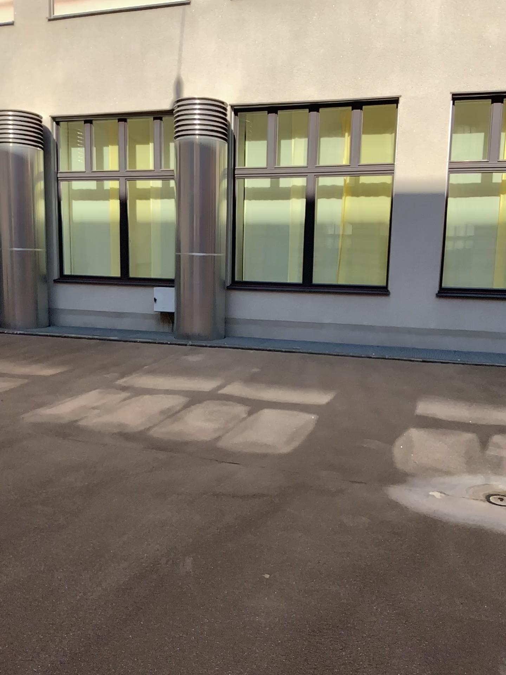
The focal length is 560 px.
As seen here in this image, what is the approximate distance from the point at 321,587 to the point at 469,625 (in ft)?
2.01

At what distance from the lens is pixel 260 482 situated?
3.67m

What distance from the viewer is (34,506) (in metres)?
3.19

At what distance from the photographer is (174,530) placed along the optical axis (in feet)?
9.77

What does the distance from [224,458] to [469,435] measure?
2.02m

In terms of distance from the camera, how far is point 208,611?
7.57 feet

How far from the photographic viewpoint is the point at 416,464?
160 inches

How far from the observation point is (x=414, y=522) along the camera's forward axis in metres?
3.21

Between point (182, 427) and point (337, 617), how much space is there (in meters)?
2.59

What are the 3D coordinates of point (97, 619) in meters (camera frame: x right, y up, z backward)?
(-0.62, -1.12, -2.23)

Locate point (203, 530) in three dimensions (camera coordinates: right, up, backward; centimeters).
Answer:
(-27, -103, -299)

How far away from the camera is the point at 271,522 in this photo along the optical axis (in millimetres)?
3125

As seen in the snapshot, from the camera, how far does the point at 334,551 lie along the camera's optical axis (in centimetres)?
283

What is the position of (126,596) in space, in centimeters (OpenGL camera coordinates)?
(-54, -110, -239)

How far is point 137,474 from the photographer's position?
369cm

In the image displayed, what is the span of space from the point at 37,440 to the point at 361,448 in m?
2.46
